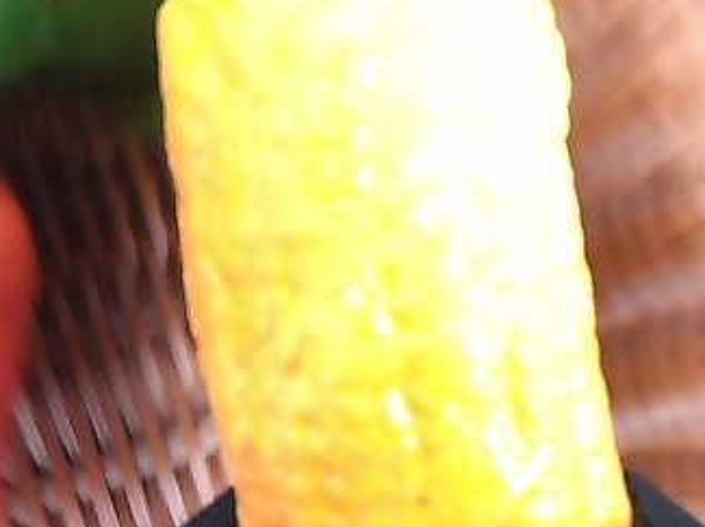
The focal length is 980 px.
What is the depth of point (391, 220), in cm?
8.9
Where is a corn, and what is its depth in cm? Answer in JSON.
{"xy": [363, 57], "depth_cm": 8.8}
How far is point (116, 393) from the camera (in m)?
0.173
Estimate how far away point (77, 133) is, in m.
0.169
